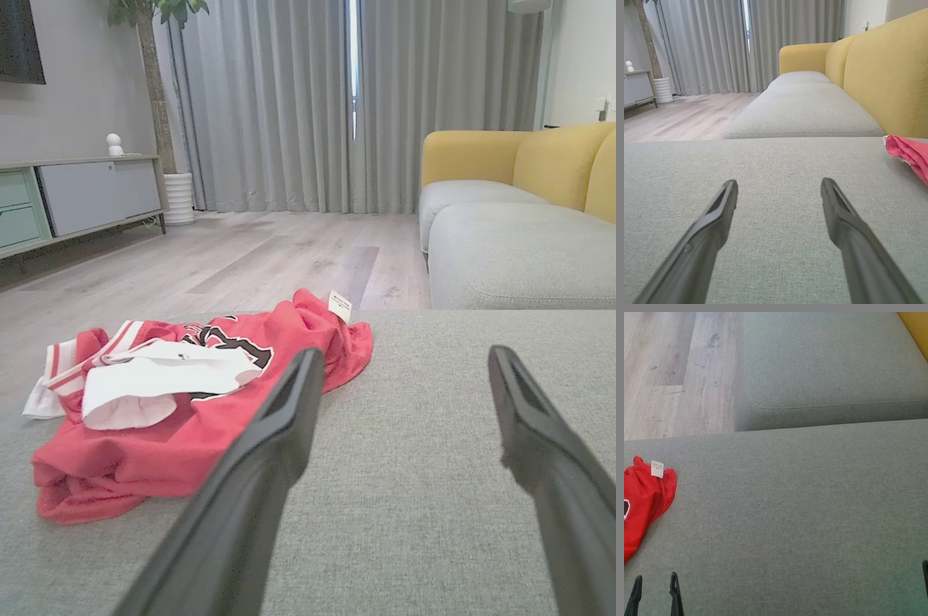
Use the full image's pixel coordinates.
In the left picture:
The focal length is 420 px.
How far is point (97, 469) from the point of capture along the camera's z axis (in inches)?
9.30

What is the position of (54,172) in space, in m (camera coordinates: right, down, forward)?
(-1.130, -0.613, 2.177)

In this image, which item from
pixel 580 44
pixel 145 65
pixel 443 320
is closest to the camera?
pixel 443 320

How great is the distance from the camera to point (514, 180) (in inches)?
100.41

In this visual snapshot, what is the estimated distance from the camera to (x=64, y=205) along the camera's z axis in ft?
7.365

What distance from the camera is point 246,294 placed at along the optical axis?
1.790 m

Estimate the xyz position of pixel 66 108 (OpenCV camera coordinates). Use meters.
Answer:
(-1.359, -1.138, 2.737)

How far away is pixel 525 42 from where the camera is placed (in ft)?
10.066

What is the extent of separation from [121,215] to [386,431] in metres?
2.677

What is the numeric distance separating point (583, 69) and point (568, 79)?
0.863 feet

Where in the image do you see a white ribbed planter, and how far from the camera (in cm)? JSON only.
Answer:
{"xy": [180, 198], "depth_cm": 329.8}

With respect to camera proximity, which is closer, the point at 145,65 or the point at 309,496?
the point at 309,496

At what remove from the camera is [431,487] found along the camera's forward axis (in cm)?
22.4

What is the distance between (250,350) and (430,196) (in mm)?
1997

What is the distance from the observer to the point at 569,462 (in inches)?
2.46

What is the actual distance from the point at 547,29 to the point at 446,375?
3744mm

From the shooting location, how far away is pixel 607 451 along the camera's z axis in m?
0.224

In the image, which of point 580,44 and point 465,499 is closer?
point 465,499
